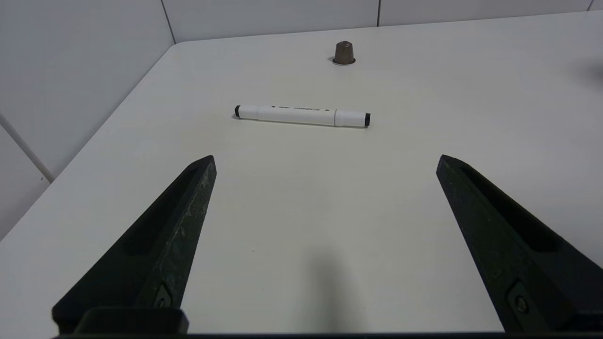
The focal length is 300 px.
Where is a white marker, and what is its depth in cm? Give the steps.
Pixel: (301, 116)
Edge pixels: (234, 111), (370, 120)
Apparent span = √((370 - 234)² + (120 - 111)²) = 136 px
Physical span ≈ 17.2 cm
Depth = focal length · physical span / apparent span = 300 · 17.2 / 136 = 37.9 cm
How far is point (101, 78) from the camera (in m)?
0.420
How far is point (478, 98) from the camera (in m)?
0.392
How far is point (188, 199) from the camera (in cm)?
10.1
